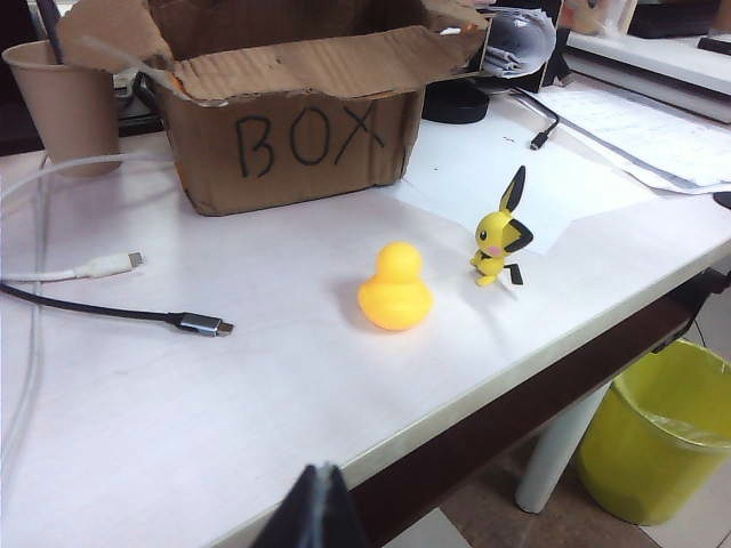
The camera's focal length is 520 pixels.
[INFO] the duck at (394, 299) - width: 4 centimeters
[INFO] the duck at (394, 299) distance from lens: 30 centimeters
